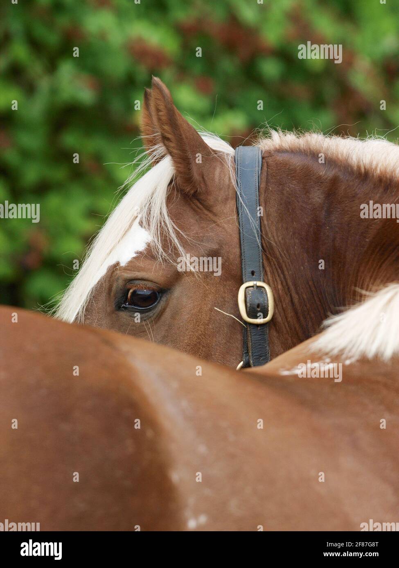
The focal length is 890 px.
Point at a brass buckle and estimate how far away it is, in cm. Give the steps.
Location: (243, 303)
Opposite edges: (251, 282), (259, 325)
Apparent size = √((259 − 251)² + (325 − 282)²) = 44 px
Real size ≈ 5.6 cm
Depth = focal length × real size ÷ apparent size = 890 × 5.6 ÷ 44 = 113.3 cm
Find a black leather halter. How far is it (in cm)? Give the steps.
Location: (253, 260)
Opposite edges: (246, 146), (256, 365)
Apparent size = √((256 − 246)² + (365 − 146)²) = 219 px
Real size ≈ 28.6 cm
Depth = focal length × real size ÷ apparent size = 890 × 28.6 ÷ 219 = 116.2 cm
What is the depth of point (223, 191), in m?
1.201
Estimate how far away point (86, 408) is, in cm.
78.2
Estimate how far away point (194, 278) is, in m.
1.153
